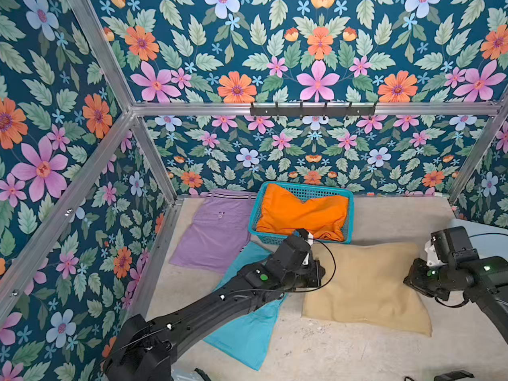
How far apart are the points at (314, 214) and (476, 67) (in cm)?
67.3
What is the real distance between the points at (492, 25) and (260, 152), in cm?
78.1
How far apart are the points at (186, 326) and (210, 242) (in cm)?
63.4
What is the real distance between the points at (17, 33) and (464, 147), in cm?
129.3
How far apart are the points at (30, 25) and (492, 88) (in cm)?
121.2
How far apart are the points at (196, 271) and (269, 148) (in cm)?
51.8
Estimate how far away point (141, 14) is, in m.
0.766
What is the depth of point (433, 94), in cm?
93.3
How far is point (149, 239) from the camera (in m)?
1.114
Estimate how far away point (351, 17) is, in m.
0.767
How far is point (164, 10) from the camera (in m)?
0.754
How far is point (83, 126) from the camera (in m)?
0.781
